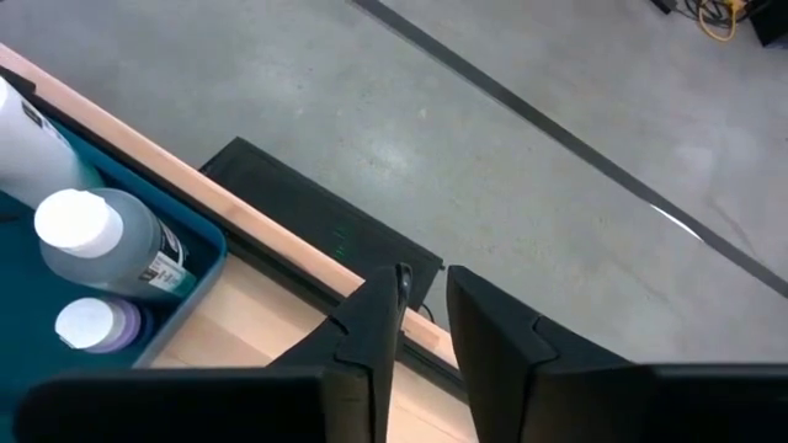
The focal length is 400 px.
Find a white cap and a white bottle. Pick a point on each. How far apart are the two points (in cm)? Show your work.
White cap: at (78, 222), depth ≈ 17.3 cm
White bottle: at (111, 247), depth ≈ 18.7 cm
Gap across the image ≈ 1.3 cm
Depth gap = 18.7 - 17.3 = 1.4 cm
Total distance = √(gap across the image² + depth gap²) = √(1.3² + 1.4²) = 1.9 cm
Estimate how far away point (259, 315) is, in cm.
33.3
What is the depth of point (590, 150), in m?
1.567
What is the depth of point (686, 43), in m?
1.904
